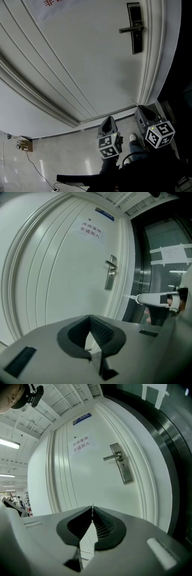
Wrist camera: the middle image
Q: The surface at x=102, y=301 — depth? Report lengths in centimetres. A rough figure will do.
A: 50 centimetres, roughly.
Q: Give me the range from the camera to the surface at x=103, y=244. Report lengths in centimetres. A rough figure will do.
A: 45 centimetres.
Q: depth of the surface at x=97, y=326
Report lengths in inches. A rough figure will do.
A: Roughly 3 inches.
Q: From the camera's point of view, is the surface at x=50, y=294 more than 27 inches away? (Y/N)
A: N
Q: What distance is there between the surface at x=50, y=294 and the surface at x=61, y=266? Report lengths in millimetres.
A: Best guess: 203 millimetres.
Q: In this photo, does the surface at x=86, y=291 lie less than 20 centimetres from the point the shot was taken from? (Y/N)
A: N
